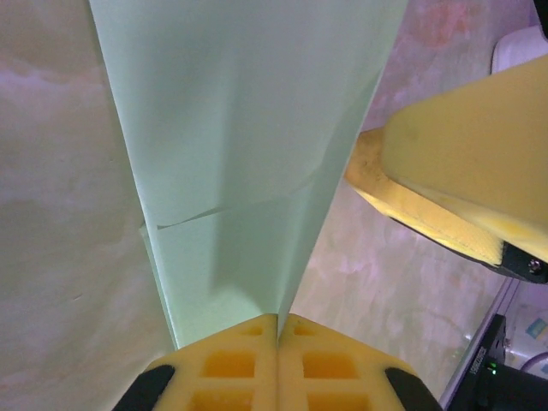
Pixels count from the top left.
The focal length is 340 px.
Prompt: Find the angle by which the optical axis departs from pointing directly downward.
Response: 45 deg

